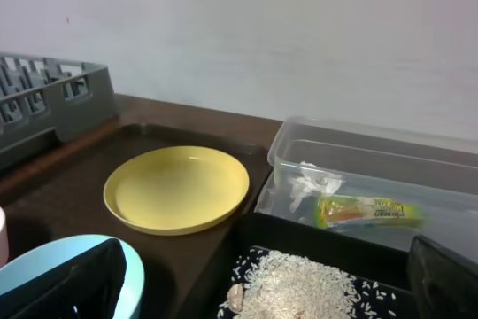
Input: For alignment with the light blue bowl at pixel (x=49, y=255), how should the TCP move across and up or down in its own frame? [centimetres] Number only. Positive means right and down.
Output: [-18.0, 10.5]
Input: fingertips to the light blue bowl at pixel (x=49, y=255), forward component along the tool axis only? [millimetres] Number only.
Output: 112
